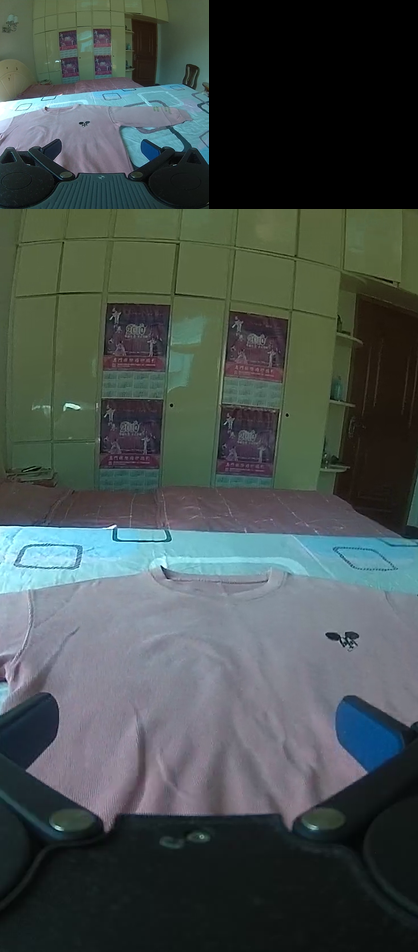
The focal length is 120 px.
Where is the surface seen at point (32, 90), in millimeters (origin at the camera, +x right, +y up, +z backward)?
(-1158, 244, -1664)

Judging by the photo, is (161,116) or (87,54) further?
(87,54)

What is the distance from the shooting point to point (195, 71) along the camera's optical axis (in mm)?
1820

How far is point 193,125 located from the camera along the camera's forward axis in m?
0.375

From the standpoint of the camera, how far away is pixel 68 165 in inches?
10.84

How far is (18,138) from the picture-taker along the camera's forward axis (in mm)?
333

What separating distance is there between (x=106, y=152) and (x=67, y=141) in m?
0.131

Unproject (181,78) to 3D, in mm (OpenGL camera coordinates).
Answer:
(1754, 623, -2294)

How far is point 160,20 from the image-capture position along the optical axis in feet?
7.324

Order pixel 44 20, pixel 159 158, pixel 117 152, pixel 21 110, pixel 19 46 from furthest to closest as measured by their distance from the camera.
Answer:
pixel 44 20 → pixel 19 46 → pixel 21 110 → pixel 117 152 → pixel 159 158

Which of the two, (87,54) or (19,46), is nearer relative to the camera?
(19,46)

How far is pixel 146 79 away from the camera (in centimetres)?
316.0

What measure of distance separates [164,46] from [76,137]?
3267 mm

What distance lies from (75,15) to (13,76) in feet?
5.500

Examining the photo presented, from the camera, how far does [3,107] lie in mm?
581

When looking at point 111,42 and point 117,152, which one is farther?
point 111,42

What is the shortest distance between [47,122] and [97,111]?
218 mm

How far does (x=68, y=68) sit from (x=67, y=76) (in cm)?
17.6

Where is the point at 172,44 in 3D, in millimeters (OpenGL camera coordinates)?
(1655, 1482, -2318)

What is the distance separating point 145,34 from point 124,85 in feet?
6.719

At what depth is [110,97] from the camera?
2.254 feet

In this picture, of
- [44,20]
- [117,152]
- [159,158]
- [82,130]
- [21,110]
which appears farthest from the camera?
[44,20]

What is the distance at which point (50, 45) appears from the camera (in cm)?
205.1
